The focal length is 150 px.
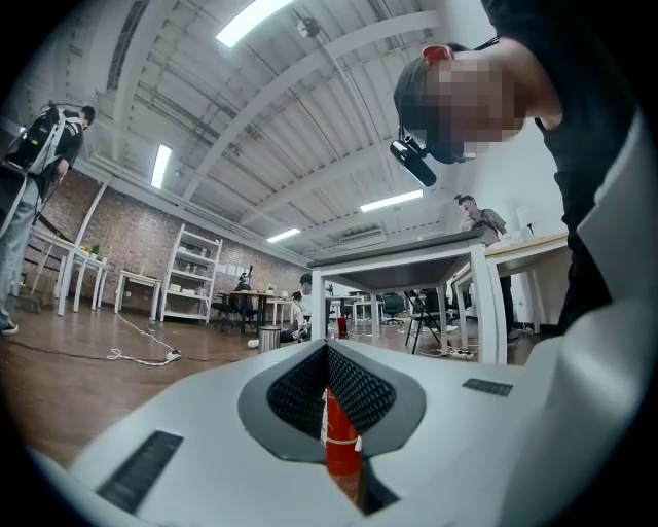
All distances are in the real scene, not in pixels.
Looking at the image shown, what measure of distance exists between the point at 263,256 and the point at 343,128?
164.90 inches

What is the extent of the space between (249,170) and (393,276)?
302.2cm

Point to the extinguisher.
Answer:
(338,437)

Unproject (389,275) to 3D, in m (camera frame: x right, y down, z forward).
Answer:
(0.389, 0.082, 0.938)

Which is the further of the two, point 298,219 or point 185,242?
point 298,219

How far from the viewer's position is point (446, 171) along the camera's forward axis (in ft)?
7.67

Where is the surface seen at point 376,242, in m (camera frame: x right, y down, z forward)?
(1.569, -0.635, 4.781)

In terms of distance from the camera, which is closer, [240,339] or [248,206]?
[240,339]

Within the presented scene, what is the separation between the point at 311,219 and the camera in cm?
419.3

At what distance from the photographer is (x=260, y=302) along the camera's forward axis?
2.61 m

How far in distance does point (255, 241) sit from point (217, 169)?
2.47 m

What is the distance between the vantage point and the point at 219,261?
11.731ft

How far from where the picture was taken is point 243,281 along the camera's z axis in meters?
3.05

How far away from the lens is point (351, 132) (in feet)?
6.19

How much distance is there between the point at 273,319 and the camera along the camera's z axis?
14.404 ft

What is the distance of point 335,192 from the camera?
3204 millimetres

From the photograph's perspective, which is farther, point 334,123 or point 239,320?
point 239,320

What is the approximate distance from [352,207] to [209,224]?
3655mm
